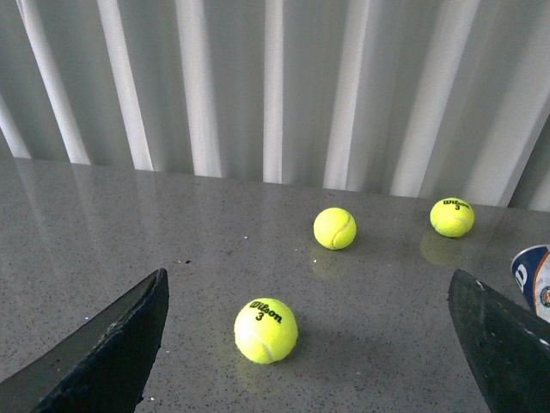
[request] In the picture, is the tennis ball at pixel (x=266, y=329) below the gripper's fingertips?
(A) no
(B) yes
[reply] (B)
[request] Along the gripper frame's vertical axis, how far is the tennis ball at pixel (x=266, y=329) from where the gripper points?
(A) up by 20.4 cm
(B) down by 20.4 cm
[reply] (B)
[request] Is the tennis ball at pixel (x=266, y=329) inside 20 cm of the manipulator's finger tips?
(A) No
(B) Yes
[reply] (A)
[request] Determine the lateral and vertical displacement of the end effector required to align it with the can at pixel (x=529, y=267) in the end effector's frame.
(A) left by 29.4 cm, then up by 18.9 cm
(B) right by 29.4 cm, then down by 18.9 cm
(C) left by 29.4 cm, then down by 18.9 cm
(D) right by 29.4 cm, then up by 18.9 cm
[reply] (B)
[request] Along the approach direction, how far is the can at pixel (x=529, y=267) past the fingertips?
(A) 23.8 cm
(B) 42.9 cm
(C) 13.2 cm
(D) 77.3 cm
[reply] (A)
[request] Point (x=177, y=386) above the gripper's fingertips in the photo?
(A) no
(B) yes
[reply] (A)
